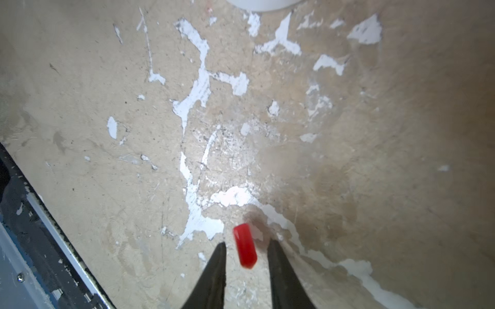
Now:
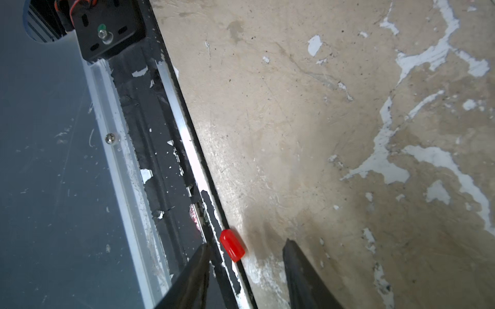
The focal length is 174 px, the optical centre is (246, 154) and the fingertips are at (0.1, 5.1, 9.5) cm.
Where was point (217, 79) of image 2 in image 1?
[65, 192]
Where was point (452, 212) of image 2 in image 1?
[270, 247]
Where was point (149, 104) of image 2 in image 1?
[35, 235]
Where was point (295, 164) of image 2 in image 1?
[141, 246]
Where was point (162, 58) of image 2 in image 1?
[27, 191]
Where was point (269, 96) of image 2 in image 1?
[102, 191]
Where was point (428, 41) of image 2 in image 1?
[190, 77]
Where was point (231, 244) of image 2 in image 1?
out of view
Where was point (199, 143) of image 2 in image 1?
[78, 253]
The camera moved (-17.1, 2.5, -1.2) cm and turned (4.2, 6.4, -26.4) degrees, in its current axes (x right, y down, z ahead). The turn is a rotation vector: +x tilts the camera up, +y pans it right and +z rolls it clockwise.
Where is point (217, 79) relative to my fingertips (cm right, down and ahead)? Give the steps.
In image 1: (65, 192)
Lens distortion: small
With the camera's turn undone = (65, 192) rotated by (-4.2, -6.4, 26.4) degrees = (18, 109)
Parallax in x = 18 - 217 = -199 px
Pixels from centre = 18 - 246 = -228 px
Depth = (focal length × move right - pixels from centre × move ahead) / parallax = (174 × (-17.1) - (-228) × (-1.2)) / (-199) = (-2975.4 - 273.6) / (-199) = -3249 / (-199) = 16.3 cm
Right of the camera ≈ -2.8 cm
Down from the camera ≈ -6.5 cm
Offset = (right, down, depth) - fingertips = (-2.8, -6.5, 16.3) - (0.1, 5.1, 9.5) = (-2.9, -11.6, 6.8) cm
If I closed now, would that point be between the fingertips? no
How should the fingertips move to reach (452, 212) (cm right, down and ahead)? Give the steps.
In image 1: (270, 247)
Lens distortion: small
With the camera's turn undone = (270, 247) rotated by (-4.2, -6.4, 26.4) degrees = (203, 261)
Parallax in x = 203 - 452 = -249 px
Pixels from centre = 203 - 246 = -43 px
Depth = (focal length × move right - pixels from centre × move ahead) / parallax = (174 × (-17.1) - (-43) × (-1.2)) / (-249) = (-2975.4 - 51.6) / (-249) = -3027 / (-249) = 12.2 cm
Right of the camera ≈ 14.5 cm
Down from the camera ≈ 3.9 cm
Offset = (right, down, depth) - fingertips = (14.5, 3.9, 12.2) - (0.1, 5.1, 9.5) = (14.4, -1.2, 2.7) cm
If I closed now, would that point be between the fingertips? no
